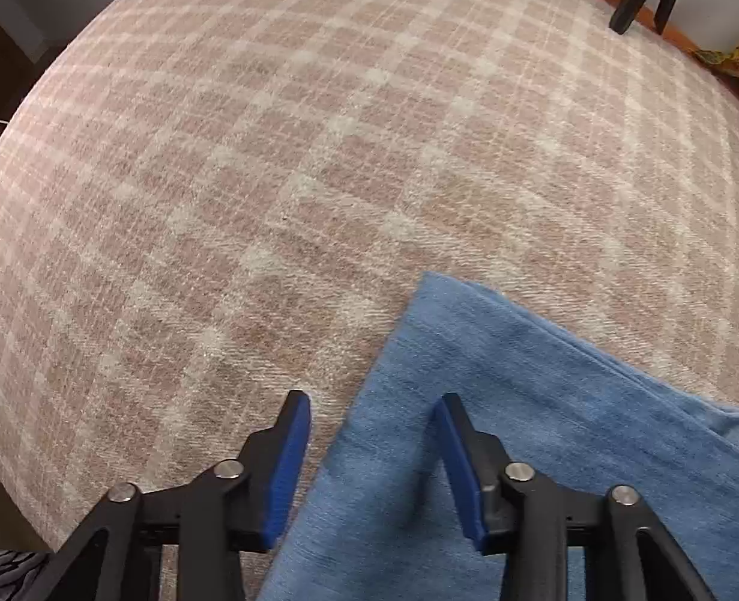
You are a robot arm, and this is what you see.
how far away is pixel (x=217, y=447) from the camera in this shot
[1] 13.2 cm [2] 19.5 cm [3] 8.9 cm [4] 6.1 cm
1
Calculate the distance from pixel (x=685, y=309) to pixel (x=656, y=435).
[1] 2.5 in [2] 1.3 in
1
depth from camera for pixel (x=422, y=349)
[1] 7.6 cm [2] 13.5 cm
2
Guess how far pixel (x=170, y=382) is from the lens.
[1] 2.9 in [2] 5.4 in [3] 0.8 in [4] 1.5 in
2
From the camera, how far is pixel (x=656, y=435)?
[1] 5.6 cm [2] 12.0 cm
2
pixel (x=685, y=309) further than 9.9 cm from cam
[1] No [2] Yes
2
